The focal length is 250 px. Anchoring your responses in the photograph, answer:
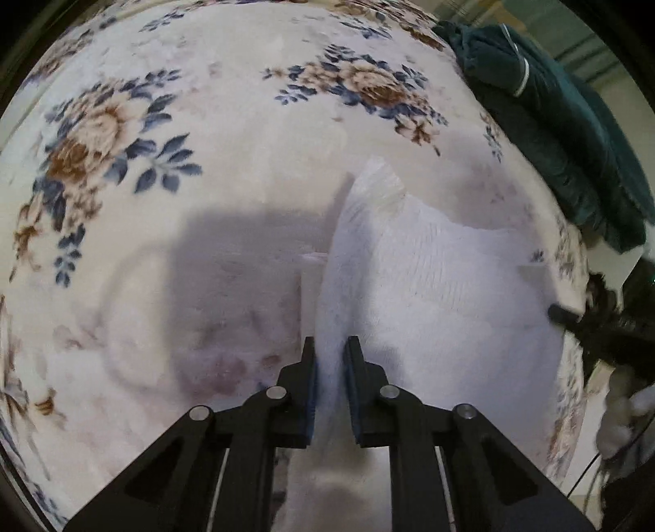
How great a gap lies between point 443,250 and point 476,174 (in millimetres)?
159

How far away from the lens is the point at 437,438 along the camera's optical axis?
6.3cm

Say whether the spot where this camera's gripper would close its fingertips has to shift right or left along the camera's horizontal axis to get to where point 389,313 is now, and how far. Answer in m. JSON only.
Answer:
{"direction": "right", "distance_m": 0.043}

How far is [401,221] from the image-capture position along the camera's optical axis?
19.5cm

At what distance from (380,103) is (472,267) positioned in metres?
0.202

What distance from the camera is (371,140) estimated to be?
0.210 m

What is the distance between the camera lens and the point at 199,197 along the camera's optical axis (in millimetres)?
143

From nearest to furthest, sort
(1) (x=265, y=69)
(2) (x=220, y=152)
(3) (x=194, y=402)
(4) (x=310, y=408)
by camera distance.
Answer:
(4) (x=310, y=408)
(3) (x=194, y=402)
(2) (x=220, y=152)
(1) (x=265, y=69)

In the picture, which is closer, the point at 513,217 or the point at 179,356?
the point at 179,356

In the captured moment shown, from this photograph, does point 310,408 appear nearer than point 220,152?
Yes

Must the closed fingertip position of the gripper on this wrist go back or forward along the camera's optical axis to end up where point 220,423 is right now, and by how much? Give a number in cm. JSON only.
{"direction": "back", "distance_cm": 6.4}

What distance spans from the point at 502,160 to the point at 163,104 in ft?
1.551

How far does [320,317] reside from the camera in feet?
0.440

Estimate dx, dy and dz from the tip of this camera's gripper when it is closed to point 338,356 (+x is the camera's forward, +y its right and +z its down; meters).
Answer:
(-0.009, 0.005, 0.004)

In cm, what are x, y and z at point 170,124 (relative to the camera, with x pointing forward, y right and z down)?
(14.1, -12.4, -12.1)

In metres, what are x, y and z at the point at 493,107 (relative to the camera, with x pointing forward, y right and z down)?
(0.343, 0.338, -0.352)

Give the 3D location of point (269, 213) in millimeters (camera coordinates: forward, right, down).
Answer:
(160, -39, -43)

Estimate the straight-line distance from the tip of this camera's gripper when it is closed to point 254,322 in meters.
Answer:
0.046

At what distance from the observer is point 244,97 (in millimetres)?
170

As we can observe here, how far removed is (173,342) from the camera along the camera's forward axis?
12.2cm

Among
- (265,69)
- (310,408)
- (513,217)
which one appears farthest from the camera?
(513,217)

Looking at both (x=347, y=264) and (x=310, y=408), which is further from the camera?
(x=347, y=264)

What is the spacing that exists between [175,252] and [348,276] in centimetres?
10.9

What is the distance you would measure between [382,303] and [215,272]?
0.111 metres

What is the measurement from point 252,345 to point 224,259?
5.4 cm

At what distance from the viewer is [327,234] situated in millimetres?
172

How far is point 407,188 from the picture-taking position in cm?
21.1
